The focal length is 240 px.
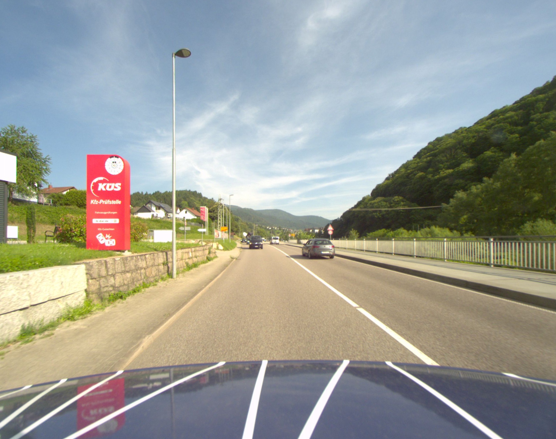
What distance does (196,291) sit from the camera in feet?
23.0

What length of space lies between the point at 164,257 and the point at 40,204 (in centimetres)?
5515

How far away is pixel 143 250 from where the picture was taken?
910 cm

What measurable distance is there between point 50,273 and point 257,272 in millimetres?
8104

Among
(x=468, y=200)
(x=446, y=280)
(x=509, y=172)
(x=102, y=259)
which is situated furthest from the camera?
(x=468, y=200)

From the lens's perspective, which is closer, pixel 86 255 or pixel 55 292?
pixel 55 292

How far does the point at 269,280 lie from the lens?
30.0ft

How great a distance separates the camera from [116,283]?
547 centimetres

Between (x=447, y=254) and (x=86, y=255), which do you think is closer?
(x=86, y=255)

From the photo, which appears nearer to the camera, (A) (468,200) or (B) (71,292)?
(B) (71,292)

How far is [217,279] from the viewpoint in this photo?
9069 mm

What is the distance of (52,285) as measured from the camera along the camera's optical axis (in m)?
3.83

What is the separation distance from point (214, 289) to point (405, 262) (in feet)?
33.8

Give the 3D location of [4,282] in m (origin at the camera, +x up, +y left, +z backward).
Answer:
(-0.99, 4.31, -3.49)

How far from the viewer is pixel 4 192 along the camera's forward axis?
800 cm

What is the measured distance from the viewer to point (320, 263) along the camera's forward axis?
14738 mm

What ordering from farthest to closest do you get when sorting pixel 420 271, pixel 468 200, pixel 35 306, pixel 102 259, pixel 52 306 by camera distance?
pixel 468 200 > pixel 420 271 > pixel 102 259 > pixel 52 306 > pixel 35 306

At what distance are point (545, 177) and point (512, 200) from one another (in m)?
8.16

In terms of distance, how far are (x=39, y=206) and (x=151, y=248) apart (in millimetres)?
51517

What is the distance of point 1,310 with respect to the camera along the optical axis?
119 inches

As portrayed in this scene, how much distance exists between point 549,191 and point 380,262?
7512cm

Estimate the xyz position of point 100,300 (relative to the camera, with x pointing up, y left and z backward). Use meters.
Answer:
(-1.76, 3.84, -4.86)

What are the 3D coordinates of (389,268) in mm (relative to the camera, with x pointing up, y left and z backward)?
(-2281, -5118, -11210)
